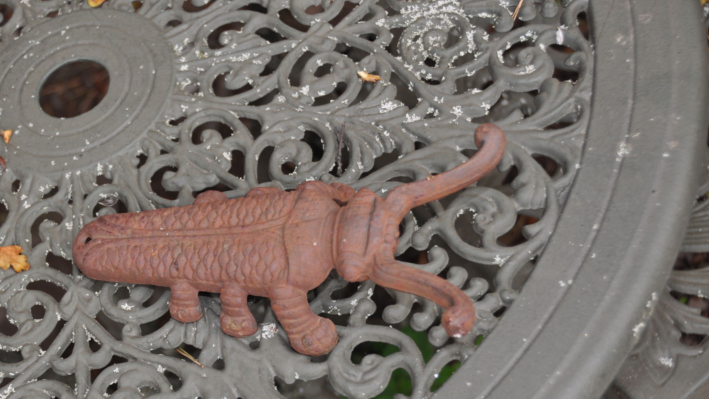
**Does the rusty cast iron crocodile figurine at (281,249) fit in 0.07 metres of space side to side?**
nope

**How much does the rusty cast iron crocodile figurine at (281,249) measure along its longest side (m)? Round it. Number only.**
0.26

